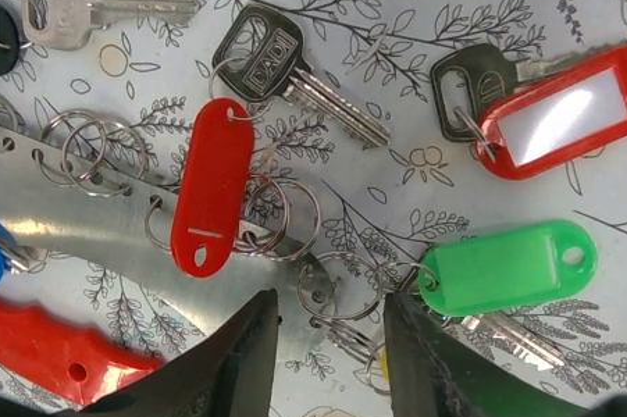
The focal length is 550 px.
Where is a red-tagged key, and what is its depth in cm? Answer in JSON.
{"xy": [223, 139], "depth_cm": 14.5}
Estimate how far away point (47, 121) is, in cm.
16.7
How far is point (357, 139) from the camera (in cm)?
15.1
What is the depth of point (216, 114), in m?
0.143
